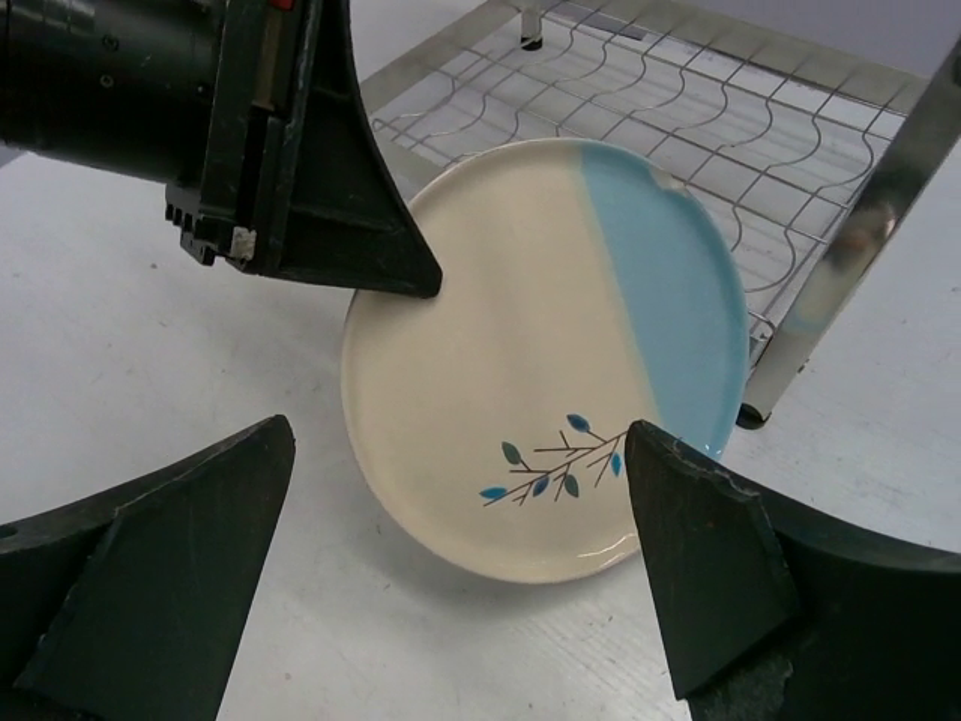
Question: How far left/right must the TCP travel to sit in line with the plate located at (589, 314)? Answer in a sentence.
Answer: Seen from the wrist camera, the plate is offset from the fingertips by 5.7 cm to the right.

